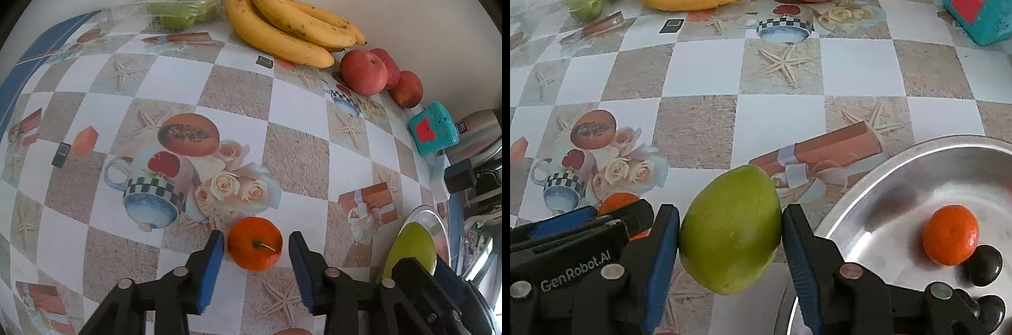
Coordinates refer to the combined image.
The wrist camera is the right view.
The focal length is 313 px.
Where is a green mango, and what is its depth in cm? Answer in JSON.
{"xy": [730, 229], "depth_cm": 10.7}
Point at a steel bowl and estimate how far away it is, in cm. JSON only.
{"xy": [882, 180], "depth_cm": 15.9}
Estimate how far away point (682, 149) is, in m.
0.234
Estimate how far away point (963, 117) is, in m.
0.192
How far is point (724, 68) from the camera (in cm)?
26.0
